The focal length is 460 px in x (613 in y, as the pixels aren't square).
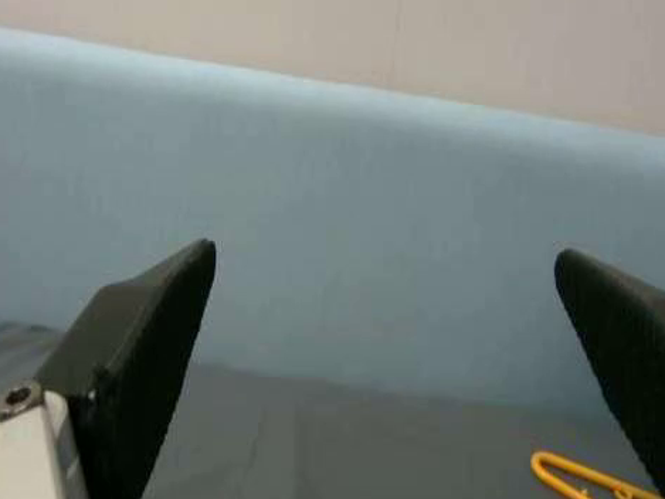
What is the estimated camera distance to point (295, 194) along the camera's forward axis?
73.2 cm

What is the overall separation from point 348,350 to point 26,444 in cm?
70.1

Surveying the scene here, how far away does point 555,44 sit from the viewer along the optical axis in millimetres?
805

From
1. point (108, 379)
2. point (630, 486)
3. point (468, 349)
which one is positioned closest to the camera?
point (108, 379)

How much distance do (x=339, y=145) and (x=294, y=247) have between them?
0.464ft

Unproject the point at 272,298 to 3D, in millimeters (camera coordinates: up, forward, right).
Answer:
(-60, 753, -97)

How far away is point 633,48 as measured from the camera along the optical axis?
0.803 meters

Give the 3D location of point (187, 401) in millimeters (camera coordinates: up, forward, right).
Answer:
(-156, 625, -196)

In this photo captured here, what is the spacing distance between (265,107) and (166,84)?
0.157 m

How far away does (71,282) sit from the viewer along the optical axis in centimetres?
76.4

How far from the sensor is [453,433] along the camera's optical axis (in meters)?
0.646

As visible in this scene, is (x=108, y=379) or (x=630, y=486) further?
(x=630, y=486)

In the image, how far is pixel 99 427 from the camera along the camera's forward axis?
80 millimetres

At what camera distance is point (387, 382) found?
76.4 cm

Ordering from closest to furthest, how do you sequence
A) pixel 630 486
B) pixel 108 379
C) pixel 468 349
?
pixel 108 379 < pixel 630 486 < pixel 468 349

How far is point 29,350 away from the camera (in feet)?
2.180

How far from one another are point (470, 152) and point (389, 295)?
0.212 meters

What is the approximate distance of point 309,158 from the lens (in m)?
0.725

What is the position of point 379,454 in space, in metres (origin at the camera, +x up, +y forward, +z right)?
(-0.197, 0.581, 0.060)

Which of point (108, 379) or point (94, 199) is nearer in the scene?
point (108, 379)

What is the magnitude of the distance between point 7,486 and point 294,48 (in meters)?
0.812

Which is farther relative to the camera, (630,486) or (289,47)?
(289,47)

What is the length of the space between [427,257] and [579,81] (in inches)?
15.11
